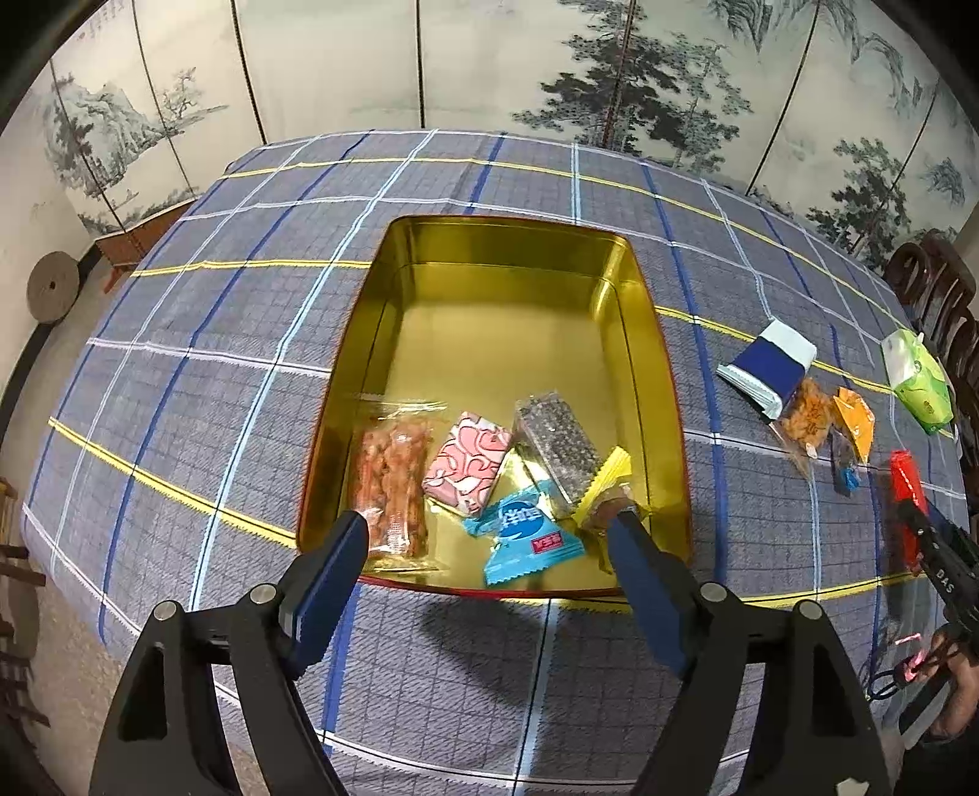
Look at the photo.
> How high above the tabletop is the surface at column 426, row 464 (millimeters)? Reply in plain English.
Its height is 18mm.
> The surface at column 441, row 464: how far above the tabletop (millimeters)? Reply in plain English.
Its height is 25mm.
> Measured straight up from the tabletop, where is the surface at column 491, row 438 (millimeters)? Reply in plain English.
It's 25mm up.
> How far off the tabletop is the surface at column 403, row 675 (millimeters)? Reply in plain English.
It's 0mm up.
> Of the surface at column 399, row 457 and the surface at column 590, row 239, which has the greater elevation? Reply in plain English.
The surface at column 590, row 239 is higher.
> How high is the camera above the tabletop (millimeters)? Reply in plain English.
It's 199mm up.
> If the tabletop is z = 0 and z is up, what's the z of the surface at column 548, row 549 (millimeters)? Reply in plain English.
Its height is 33mm.
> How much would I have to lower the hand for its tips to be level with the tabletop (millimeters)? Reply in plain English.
I'd estimate 67mm.
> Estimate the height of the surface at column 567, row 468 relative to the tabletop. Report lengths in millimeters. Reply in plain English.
It's 37mm up.
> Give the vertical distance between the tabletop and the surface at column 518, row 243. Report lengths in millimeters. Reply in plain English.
Its height is 28mm.
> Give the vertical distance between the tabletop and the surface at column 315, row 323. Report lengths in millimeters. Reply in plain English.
It's 0mm up.
